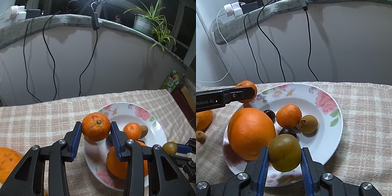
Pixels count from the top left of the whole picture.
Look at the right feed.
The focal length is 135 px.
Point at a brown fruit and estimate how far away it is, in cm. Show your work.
Location: (308, 121)
Opposite edges: (303, 134), (313, 116)
Span in the image = sqrt((313 - 303)^2 + (134 - 116)^2) = 21 px
Physical span ≈ 2.9 cm
Distance from the camera = focal length * physical span / span in the image = 135 * 2.9 / 21 = 18.6 cm
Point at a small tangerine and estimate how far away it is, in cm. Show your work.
Location: (289, 115)
Opposite edges: (280, 125), (298, 107)
Span in the image = sqrt((298 - 280)^2 + (125 - 107)^2) = 25 px
Physical span ≈ 3.7 cm
Distance from the camera = focal length * physical span / span in the image = 135 * 3.7 / 25 = 20.0 cm
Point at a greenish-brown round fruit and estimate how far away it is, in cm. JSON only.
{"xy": [284, 152], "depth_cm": 10.5}
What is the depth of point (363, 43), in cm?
30.4
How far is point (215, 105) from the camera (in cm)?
13.2
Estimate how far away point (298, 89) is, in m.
0.230
